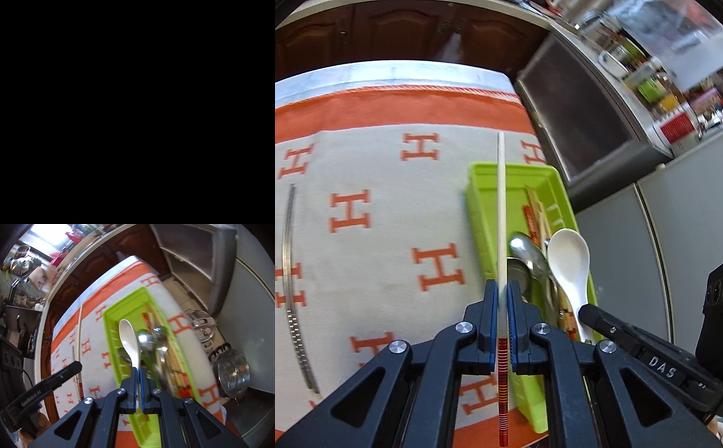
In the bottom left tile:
<question>Of the white spoon located at (129, 336) and the spot at pixel (146, 289), which one is farther from the camera?
A. the white spoon located at (129, 336)
B. the spot at pixel (146, 289)</question>
<answer>B</answer>
<question>From the camera, how far is the spot at pixel (212, 415)?
A. 5 centimeters
B. 3 centimeters</question>
<answer>A</answer>
<question>Which sits in front relative to the camera, the spot at pixel (226, 320) or the spot at pixel (205, 349)?
A. the spot at pixel (226, 320)
B. the spot at pixel (205, 349)</question>
<answer>A</answer>
<question>The spot at pixel (149, 353) and the spot at pixel (96, 372): which of them is farther from the lens?
A. the spot at pixel (149, 353)
B. the spot at pixel (96, 372)</question>
<answer>B</answer>
<question>Distance, the white spoon located at (129, 336) to the spot at pixel (146, 289)?
A. 7 centimeters
B. 11 centimeters</question>
<answer>B</answer>
<question>If I drew a straight line from the spot at pixel (149, 353) to the spot at pixel (205, 349), how long would it be?
A. 63 centimeters
B. 127 centimeters</question>
<answer>A</answer>
<question>How far away does the spot at pixel (194, 283) sit from the point where this was shot?
A. 142 centimeters
B. 93 centimeters
C. 39 centimeters
D. 60 centimeters</question>
<answer>D</answer>
